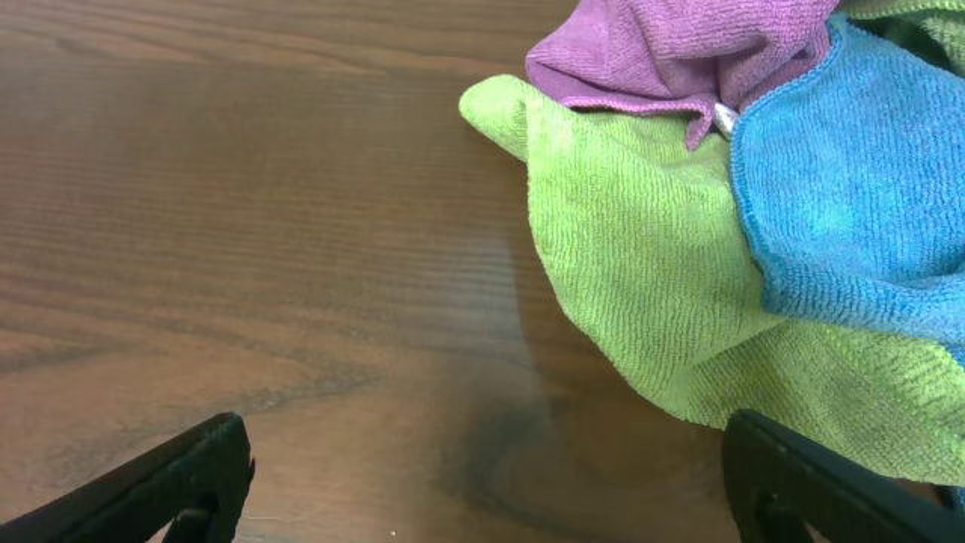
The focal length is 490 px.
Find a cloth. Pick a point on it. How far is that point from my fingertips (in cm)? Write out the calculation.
Where the fingertips would meet: pixel (477, 449), depth: about 9.5 cm
Cloth: pixel (641, 246), depth: about 16.4 cm
Ahead = object depth - fingertip depth = 16.4 - 9.5 = 6.9 cm
Right of the fingertips: about 5.5 cm
Down from the fingertips: about -4.3 cm
Distance = sqrt(ahead^2 + right^2 + down^2) = sqrt(6.9^2 + 5.5^2 + (-4.3)^2) = 9.8 cm
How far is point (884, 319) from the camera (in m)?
0.134
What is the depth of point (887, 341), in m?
0.170
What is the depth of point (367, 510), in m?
0.168
